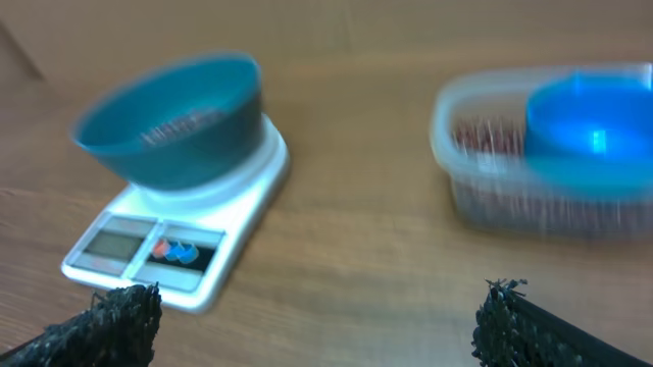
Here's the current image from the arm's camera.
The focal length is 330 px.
<question>Side of the bowl near (168, 152) with respect to the end effector: left or right? Tell me briefly.</question>
<answer>For the bowl near (168, 152), it's left.</answer>
<question>Side of the blue scoop near (610, 128) with respect to the end effector: left or right? Tell me briefly.</question>
<answer>For the blue scoop near (610, 128), it's right.</answer>
<question>Side of the scale near (164, 238) with respect to the end effector: left or right? Tell me briefly.</question>
<answer>For the scale near (164, 238), it's left.</answer>
